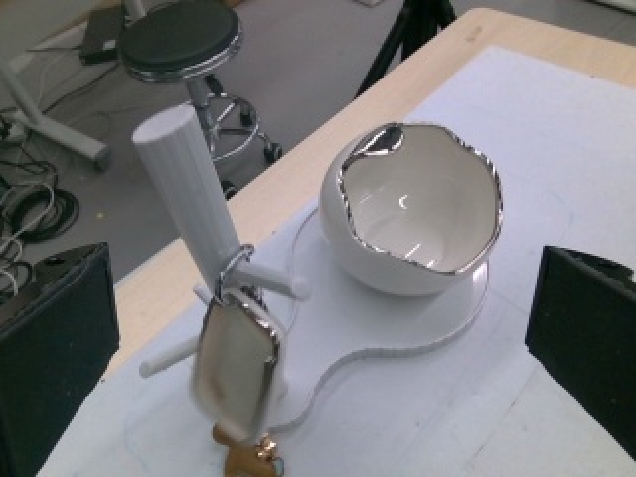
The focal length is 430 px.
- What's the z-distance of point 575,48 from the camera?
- 59.5 cm
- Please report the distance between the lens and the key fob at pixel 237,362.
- 17.8 cm
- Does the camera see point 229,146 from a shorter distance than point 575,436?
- No
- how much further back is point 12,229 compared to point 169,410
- 93.2 cm
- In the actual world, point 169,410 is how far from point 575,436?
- 28.6 cm
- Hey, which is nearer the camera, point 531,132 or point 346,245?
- Point 346,245
